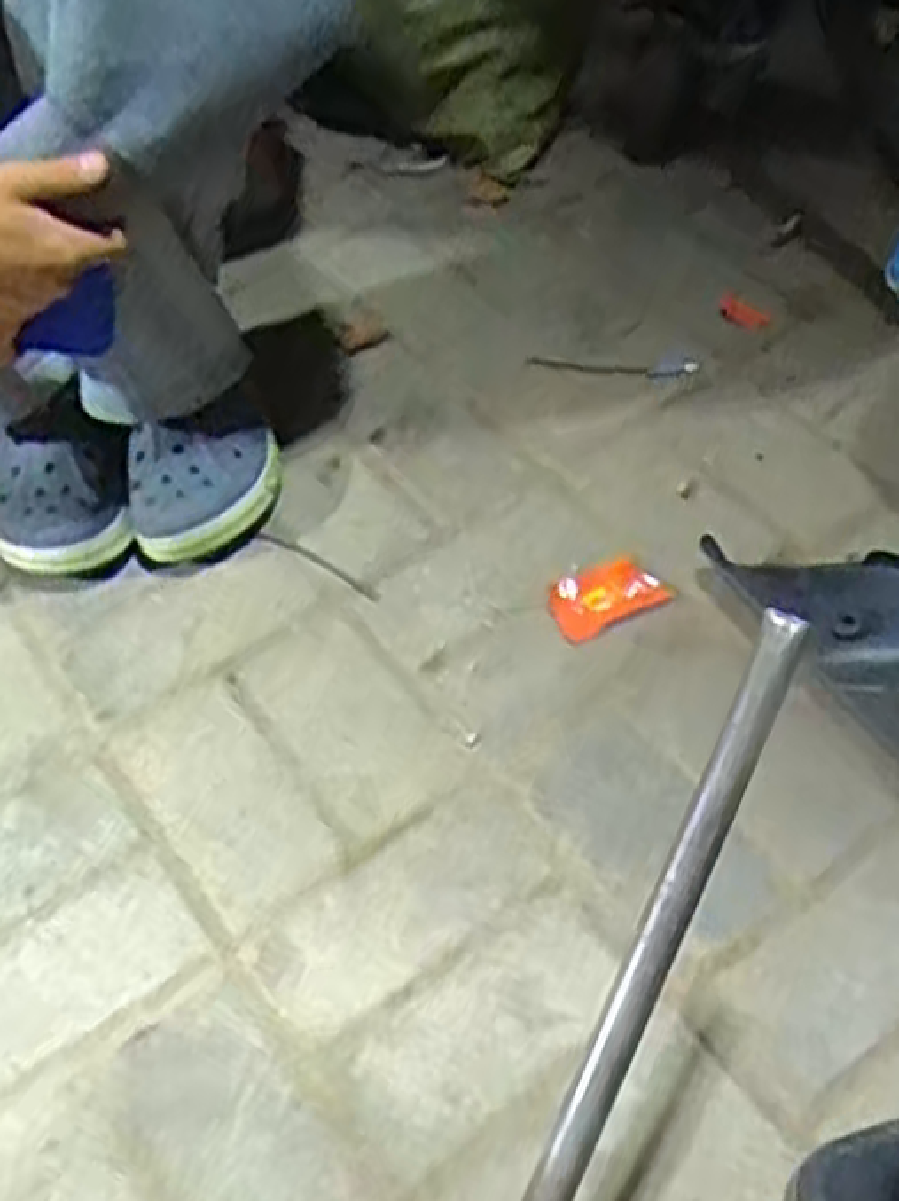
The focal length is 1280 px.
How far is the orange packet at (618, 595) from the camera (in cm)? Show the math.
Opposite edges: (559, 633), (664, 583)
Physical size ≈ 8.6 cm
Apparent size = √((664 − 559)² + (633 − 583)²) = 116 px
Distance from the camera = focal length × physical size ÷ apparent size = 1280 × 8.6 ÷ 116 = 94.9 cm
